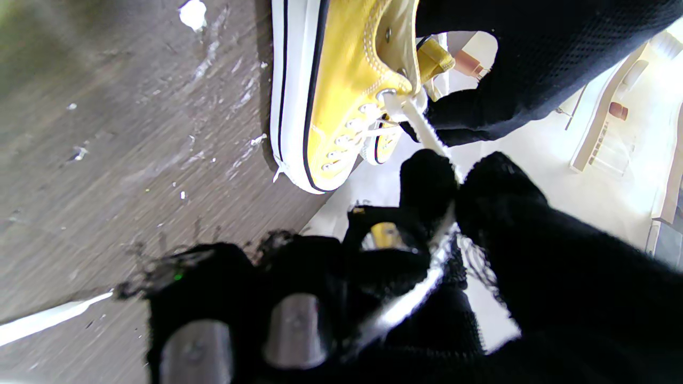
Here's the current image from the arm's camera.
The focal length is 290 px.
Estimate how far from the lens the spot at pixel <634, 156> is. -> About 62.9 cm
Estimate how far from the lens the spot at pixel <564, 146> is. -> About 61.7 cm
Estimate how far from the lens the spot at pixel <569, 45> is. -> About 13.9 cm
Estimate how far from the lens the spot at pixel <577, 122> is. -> About 63.6 cm
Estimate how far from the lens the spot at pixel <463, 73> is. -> About 64.6 cm
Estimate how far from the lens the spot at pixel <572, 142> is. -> About 62.1 cm
